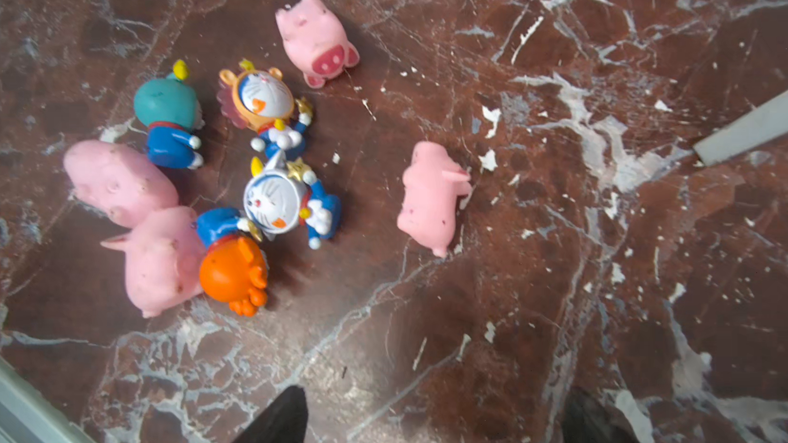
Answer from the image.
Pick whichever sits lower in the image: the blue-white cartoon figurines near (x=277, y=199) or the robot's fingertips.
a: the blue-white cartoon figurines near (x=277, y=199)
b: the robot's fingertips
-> b
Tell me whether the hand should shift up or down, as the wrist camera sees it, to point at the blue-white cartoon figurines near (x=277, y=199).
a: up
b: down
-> a
